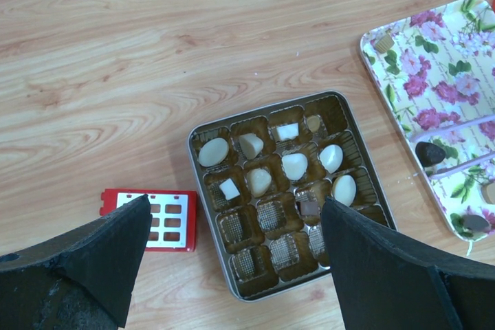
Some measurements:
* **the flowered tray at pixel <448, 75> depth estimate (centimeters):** 40.5
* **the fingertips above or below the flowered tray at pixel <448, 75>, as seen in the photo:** below
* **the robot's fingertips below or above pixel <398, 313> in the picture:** above
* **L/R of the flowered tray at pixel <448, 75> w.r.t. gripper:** right
